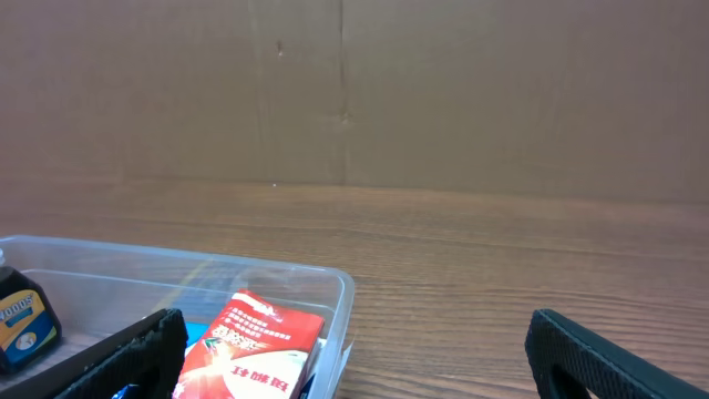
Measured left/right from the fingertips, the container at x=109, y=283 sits 21 centimeters to the left.
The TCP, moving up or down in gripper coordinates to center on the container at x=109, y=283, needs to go 13 centimeters down.
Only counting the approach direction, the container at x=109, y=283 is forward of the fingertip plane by 18 centimeters.
